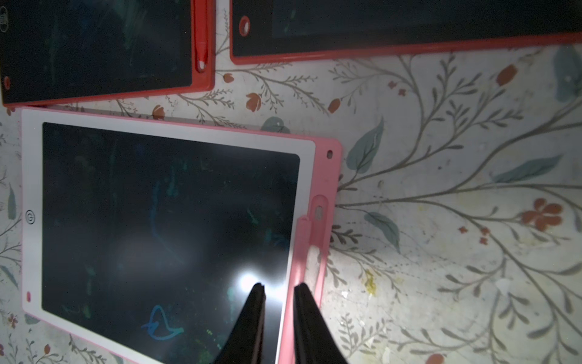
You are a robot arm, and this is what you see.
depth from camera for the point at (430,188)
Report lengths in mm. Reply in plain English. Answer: The image puts the point at (430,188) at a depth of 113 mm.
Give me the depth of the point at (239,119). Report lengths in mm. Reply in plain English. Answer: The range from the camera to the point at (239,119) is 138 mm.
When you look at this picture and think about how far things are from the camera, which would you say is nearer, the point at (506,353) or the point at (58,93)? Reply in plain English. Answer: Of the point at (506,353) and the point at (58,93), the camera is closer to the point at (506,353).
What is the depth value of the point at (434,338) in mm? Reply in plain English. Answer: The point at (434,338) sits 117 mm from the camera.
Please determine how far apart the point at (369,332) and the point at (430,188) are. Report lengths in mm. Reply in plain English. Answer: Between the point at (369,332) and the point at (430,188), the distance is 89 mm.
